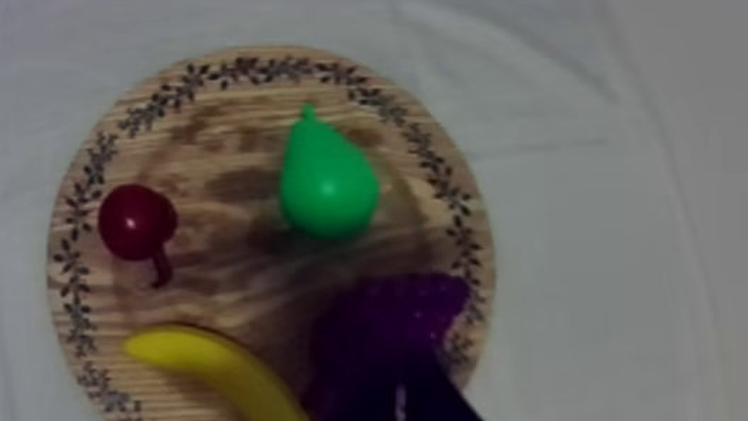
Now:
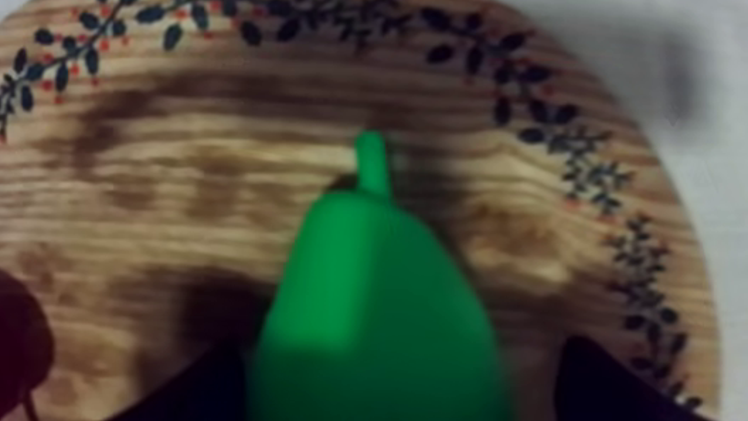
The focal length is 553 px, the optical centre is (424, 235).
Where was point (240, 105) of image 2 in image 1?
[255, 107]
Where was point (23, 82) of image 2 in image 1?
[158, 106]
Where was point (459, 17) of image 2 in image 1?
[329, 65]
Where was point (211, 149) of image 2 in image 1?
[245, 125]
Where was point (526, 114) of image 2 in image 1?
[360, 94]
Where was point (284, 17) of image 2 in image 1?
[266, 74]
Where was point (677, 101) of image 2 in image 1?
[424, 82]
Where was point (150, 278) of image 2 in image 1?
[224, 178]
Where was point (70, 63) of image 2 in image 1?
[180, 97]
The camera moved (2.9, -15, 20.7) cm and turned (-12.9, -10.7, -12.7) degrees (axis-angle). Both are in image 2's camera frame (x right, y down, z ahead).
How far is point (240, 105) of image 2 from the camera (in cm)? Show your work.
Same point in image 1: (255, 107)
Lens distortion: too large to triangulate
Estimated depth ≈ 13.6 cm
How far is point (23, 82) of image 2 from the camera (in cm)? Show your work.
Same point in image 1: (158, 106)
Lens distortion: too large to triangulate
Estimated depth ≈ 12.4 cm
